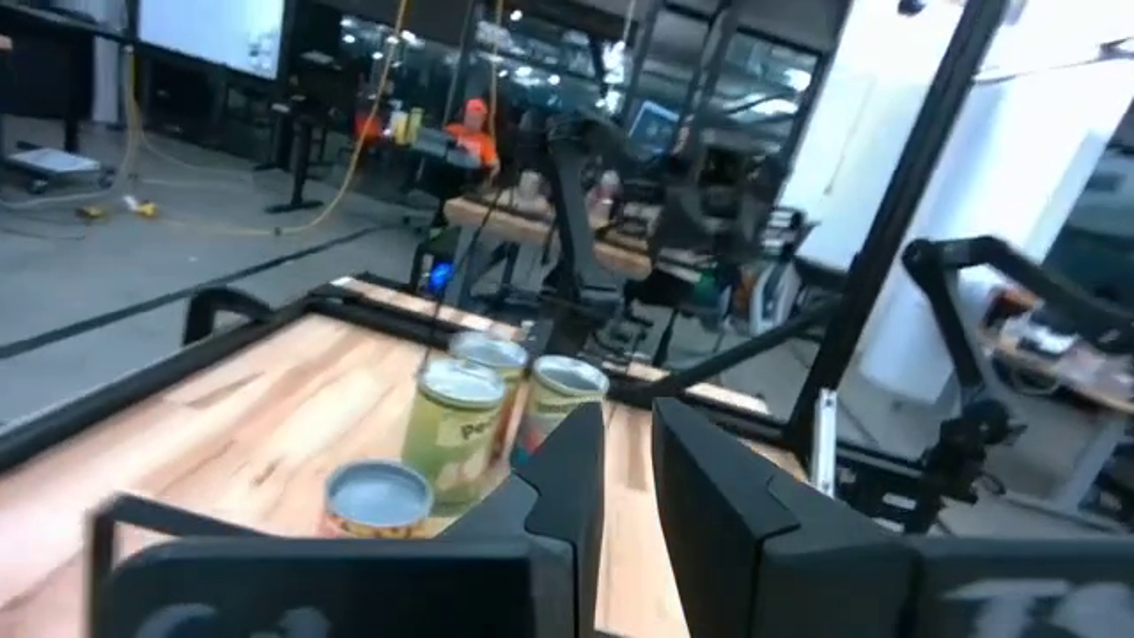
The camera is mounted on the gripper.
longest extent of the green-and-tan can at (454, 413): 4.2 inches
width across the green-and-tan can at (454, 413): 2.4 inches
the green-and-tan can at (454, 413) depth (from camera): 15.8 inches
